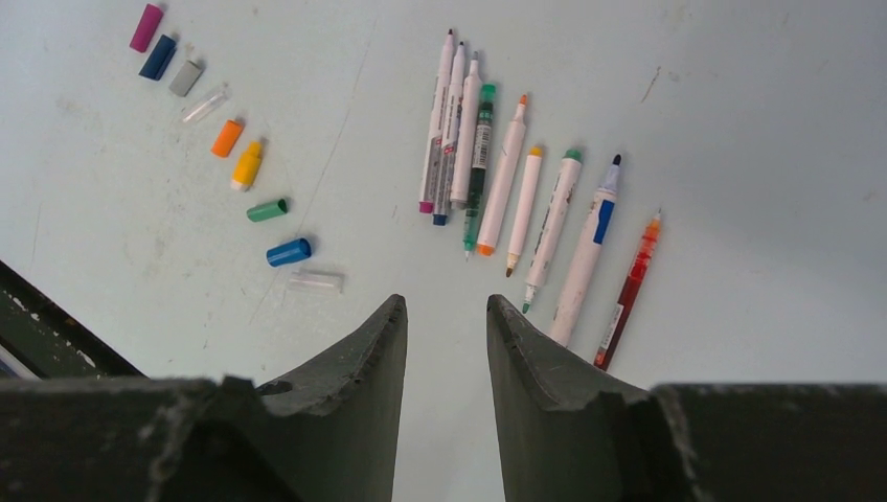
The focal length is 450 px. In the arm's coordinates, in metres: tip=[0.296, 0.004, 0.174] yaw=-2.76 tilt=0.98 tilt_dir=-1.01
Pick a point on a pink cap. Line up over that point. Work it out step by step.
Pink cap: pixel (139, 44)
Where the gripper would land: (510, 293)
Error right in the image ≈ -0.318 m
Error up in the image ≈ 0.217 m
Image right, in the arm's axes = (cos(yaw), sin(yaw)) = (cos(-2.76), sin(-2.76)) = (-0.928, -0.372)
Image up, in the arm's axes = (-sin(yaw), cos(yaw)) = (0.372, -0.928)
Move = error right × image right + error up × image up = -0.318 × (-0.928, -0.372) + 0.217 × (0.372, -0.928) = (0.376, -0.083) m
Goal = tip + move = (0.296, 0.004) + (0.376, -0.083) = (0.672, -0.079) m
Length of the move = √(0.376² + (-0.083)²) = 0.385 m
Lined up before moving (within 0.02 m)? 0.385 ≥ 0.02, so no
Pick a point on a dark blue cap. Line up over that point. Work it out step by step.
Dark blue cap: pixel (291, 251)
Where the gripper would land: (510, 293)
Error right in the image ≈ -0.163 m
Error up in the image ≈ 0.032 m
Image right, in the arm's axes = (cos(yaw), sin(yaw)) = (cos(-2.76), sin(-2.76)) = (-0.928, -0.372)
Image up, in the arm's axes = (-sin(yaw), cos(yaw)) = (0.372, -0.928)
Move = error right × image right + error up × image up = -0.163 × (-0.928, -0.372) + 0.032 × (0.372, -0.928) = (0.163, 0.031) m
Goal = tip + move = (0.296, 0.004) + (0.163, 0.031) = (0.459, 0.035) m
Length of the move = √(0.163² + 0.031²) = 0.166 m
Lined up before moving (within 0.02 m)? 0.166 ≥ 0.02, so no
